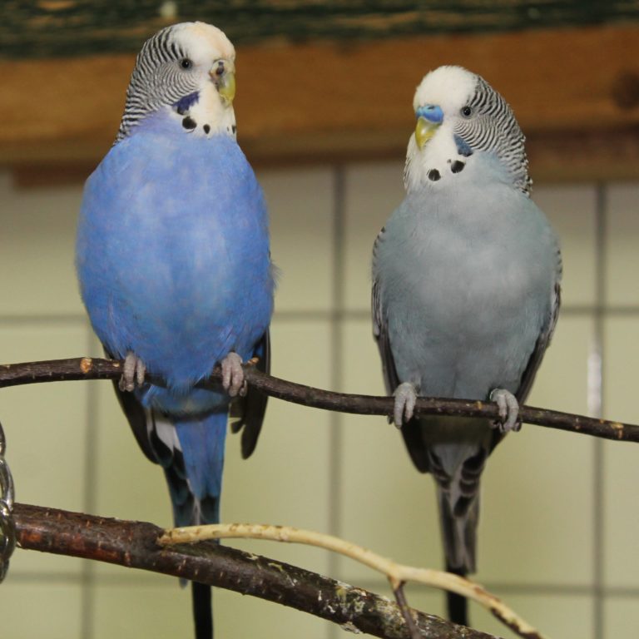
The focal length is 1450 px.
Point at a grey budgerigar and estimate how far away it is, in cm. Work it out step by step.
Pixel: (463, 291)
Opposite edges: (455, 620), (468, 71)
Size in pixels = √((468 − 455)² + (620 − 71)²) = 549 px
Real size ≈ 17.0 cm
Distance from the camera = focal length × real size ÷ size in pixels = 1450 × 17.0 ÷ 549 = 44.9 cm
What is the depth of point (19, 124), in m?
0.546
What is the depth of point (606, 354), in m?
0.598
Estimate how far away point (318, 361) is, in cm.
61.6
